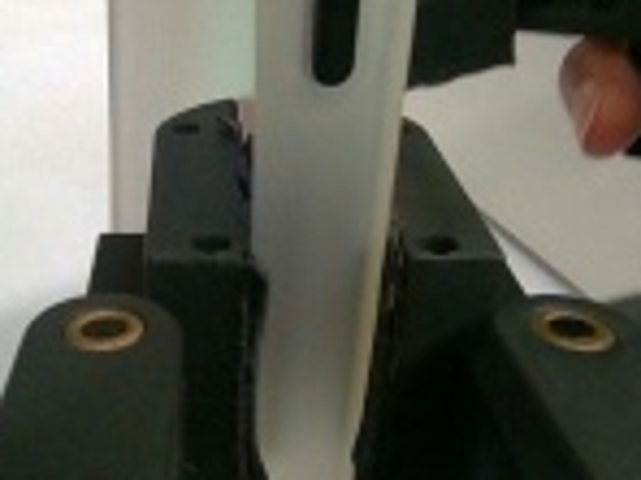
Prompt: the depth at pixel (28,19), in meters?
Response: 0.401 meters

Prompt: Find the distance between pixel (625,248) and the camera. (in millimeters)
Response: 385 millimeters

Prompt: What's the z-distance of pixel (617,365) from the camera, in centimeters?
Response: 7.1 centimeters

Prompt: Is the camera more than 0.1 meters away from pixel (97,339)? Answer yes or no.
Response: no

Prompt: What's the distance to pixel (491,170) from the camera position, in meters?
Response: 0.411 meters

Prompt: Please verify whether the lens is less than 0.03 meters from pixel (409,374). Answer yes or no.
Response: no

